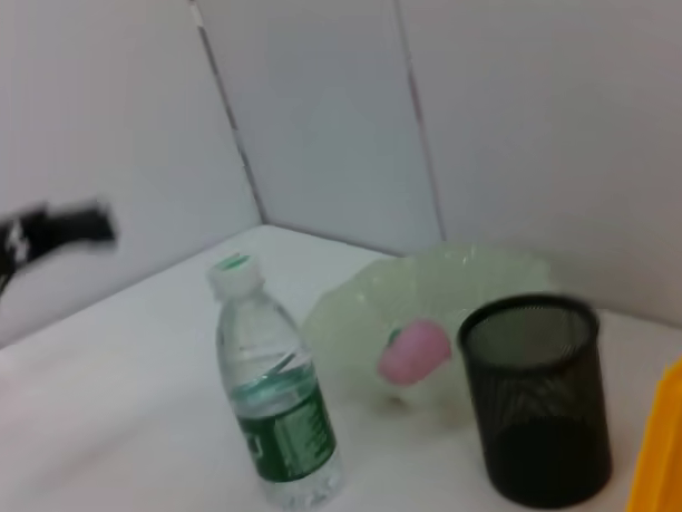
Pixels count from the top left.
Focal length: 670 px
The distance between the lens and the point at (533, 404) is 14.9 inches.
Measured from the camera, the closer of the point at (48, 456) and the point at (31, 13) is the point at (48, 456).
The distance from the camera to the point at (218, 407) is 23.8 inches.
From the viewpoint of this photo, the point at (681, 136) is 18.4 inches away.
